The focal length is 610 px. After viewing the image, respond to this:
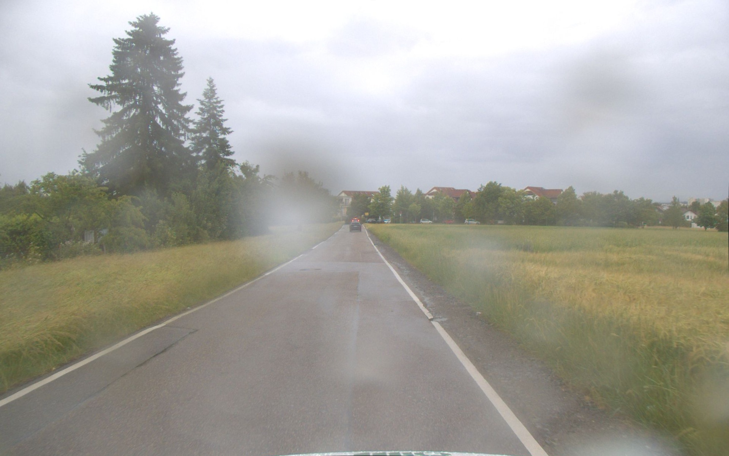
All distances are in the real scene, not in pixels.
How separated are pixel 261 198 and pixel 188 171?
1603cm

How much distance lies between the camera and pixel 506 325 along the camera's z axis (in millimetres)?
8820

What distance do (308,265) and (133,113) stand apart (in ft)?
128

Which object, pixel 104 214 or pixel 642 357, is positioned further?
pixel 104 214

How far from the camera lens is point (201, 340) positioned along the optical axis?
27.5 feet

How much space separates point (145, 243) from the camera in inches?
1484

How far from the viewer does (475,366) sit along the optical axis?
667 cm

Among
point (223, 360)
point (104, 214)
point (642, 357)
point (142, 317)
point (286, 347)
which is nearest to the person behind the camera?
point (642, 357)

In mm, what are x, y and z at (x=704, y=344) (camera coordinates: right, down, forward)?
(2663, 915, 4896)

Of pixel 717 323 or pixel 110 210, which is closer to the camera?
pixel 717 323

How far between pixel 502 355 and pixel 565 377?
1.10 m

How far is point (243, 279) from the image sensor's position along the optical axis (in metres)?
19.0

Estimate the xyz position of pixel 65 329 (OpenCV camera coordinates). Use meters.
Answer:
(-3.50, 1.15, 7.03)

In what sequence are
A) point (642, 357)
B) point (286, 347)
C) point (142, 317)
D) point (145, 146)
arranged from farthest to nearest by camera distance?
point (145, 146) > point (142, 317) > point (286, 347) > point (642, 357)

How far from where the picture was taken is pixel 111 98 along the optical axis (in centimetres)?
5133

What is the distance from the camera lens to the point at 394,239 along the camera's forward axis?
41.7 metres

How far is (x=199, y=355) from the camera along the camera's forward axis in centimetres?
731

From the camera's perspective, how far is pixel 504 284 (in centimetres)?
1071

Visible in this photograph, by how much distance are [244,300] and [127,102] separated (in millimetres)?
45001

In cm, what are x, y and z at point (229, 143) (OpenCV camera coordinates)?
(-1296, -708, 5653)

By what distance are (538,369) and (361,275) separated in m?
11.9

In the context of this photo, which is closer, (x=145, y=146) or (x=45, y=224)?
(x=45, y=224)

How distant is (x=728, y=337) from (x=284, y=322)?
6360 mm
